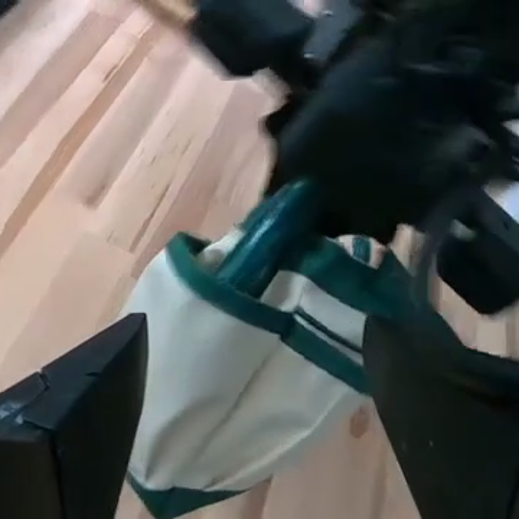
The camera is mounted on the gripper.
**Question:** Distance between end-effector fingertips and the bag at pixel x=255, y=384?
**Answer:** 9.7 centimeters

